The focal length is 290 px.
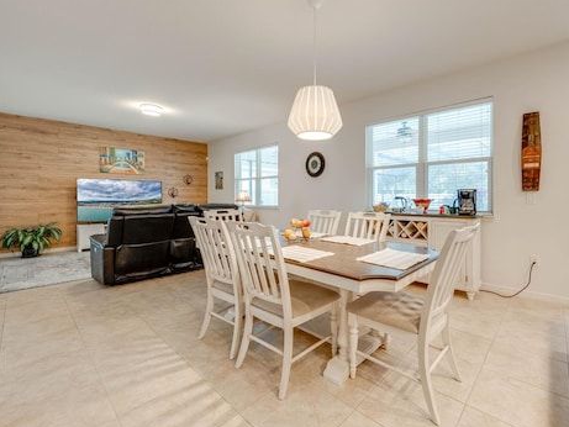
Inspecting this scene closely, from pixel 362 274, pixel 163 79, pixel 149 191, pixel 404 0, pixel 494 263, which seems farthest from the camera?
pixel 149 191

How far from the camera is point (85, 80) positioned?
3.94 metres

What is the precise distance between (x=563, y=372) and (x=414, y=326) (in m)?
1.17

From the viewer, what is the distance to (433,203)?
3.56m

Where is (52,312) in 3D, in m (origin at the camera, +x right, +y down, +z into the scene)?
(-2.14, 0.91, 3.01)

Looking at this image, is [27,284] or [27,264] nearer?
[27,284]

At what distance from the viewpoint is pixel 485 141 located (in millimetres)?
3104

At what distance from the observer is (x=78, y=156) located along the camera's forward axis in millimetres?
6362

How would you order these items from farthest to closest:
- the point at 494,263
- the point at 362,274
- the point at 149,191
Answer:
the point at 149,191 → the point at 494,263 → the point at 362,274

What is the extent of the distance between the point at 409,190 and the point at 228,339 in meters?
2.92

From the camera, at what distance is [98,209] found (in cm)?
640

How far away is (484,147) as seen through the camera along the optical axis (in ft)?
10.2

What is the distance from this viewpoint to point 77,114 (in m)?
5.56

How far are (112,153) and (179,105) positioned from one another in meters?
2.79

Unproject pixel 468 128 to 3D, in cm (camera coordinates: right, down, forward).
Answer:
(223, -103, 322)

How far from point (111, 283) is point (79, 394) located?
6.88 ft

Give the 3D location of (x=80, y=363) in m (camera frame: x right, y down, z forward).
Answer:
(-1.33, 0.99, 2.14)

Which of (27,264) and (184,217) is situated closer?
(184,217)

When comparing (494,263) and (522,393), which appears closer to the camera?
(522,393)

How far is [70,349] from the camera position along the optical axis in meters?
2.32

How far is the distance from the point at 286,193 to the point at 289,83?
2.32 meters

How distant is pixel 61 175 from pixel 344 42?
617cm

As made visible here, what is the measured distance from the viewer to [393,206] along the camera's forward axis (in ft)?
12.9
